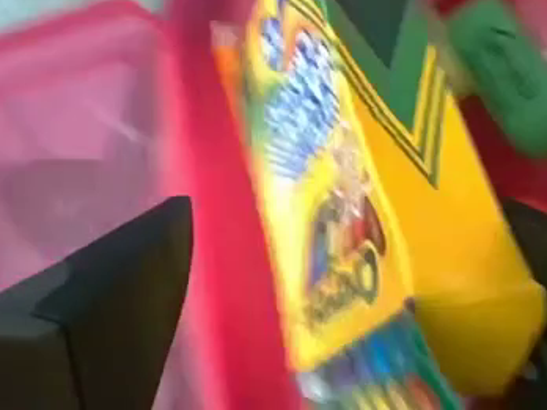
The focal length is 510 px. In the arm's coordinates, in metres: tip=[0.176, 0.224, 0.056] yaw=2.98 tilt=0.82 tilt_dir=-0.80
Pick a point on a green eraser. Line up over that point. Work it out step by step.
Green eraser: at (535, 110)
Spot straight below the gripper: (339, 220)
Error right in the image ≈ 0.025 m
Error up in the image ≈ 0.028 m
Image right, in the arm's axes = (cos(yaw), sin(yaw)) = (cos(2.98), sin(2.98)) = (-0.987, 0.161)
Image up, in the arm's axes = (-sin(yaw), cos(yaw)) = (-0.161, -0.987)
Move = error right · image right + error up · image up = 0.025 · (-0.987, 0.161) + 0.028 · (-0.161, -0.987) = (-0.029, -0.024) m
Goal = tip + move = (0.176, 0.224) + (-0.029, -0.024) = (0.147, 0.200) m
Length of the move = √((-0.029)² + (-0.024)²) = 0.038 m
Lined up before the move (within 0.02 m)? 0.038 ≥ 0.02, so no
